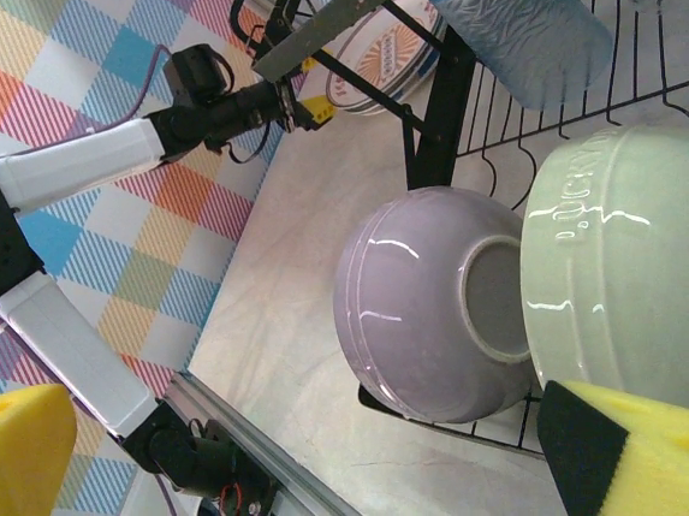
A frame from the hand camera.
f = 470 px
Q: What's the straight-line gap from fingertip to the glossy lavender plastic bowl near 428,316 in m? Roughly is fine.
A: 0.18 meters
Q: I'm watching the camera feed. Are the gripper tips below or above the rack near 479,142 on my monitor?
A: Below
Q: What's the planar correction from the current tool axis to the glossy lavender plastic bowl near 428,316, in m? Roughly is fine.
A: Right by 0.07 meters, down by 0.08 meters
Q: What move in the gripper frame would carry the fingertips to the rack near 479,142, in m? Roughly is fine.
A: Right by 0.17 meters, down by 0.05 meters, forward by 0.37 meters
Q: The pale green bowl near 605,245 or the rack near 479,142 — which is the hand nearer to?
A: The pale green bowl
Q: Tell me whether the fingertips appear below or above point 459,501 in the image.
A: Above
